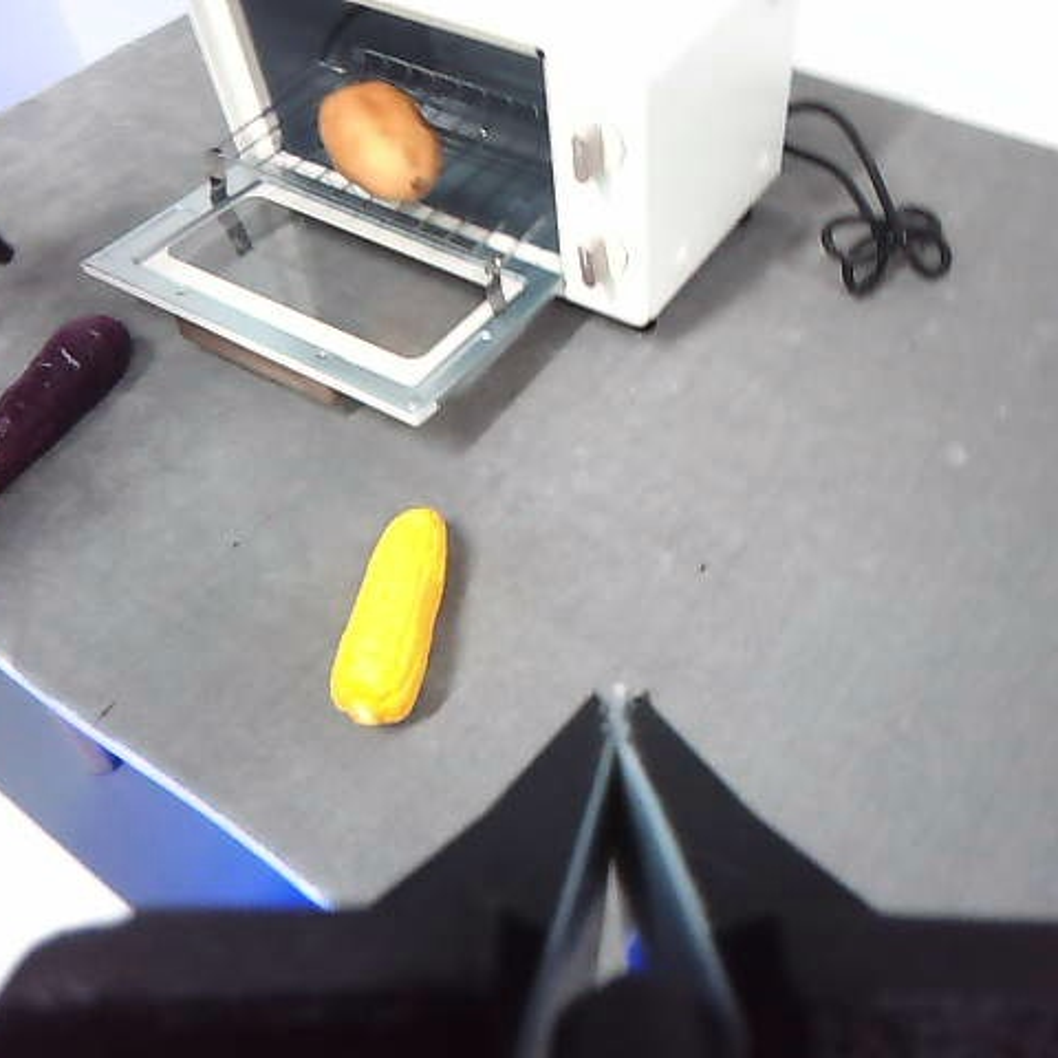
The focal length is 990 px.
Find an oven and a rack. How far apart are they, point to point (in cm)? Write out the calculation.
Oven: at (609, 133), depth ≈ 53.0 cm
Rack: at (490, 210), depth ≈ 71.2 cm
Gap in the image plane ≈ 8.9 cm
Depth gap = 71.2 - 53.0 = 18.2 cm
Straight-line distance = √(gap in the image plane² + depth gap²) = √(8.9² + 18.2²) = 20.3 cm
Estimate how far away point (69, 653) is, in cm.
54.4
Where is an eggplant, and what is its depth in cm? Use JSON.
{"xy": [84, 358], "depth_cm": 63.1}
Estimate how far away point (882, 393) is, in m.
0.656
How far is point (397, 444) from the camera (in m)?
0.636
